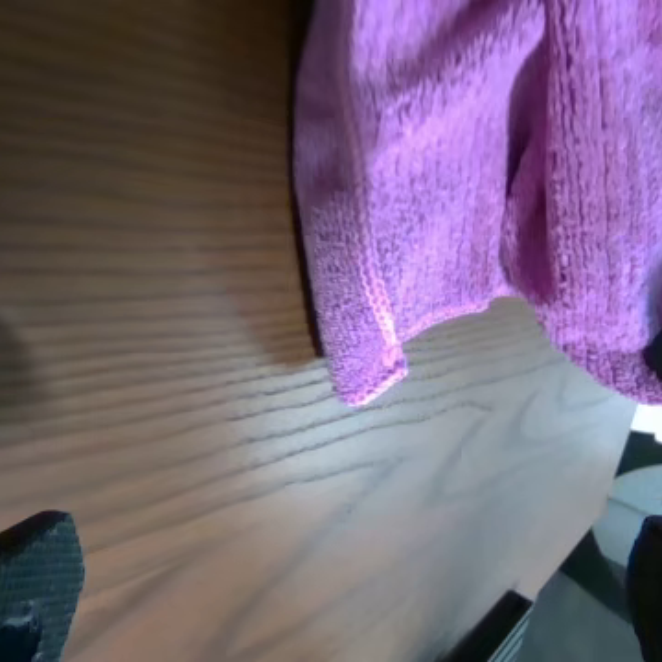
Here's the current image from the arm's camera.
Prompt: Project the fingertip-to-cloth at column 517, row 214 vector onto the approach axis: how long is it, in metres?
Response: about 0.156 metres

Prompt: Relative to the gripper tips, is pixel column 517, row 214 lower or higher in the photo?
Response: higher

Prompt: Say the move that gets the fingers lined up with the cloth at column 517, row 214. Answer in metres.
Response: right: 0.065 metres, up: 0.012 metres

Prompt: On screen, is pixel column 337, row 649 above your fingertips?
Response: no

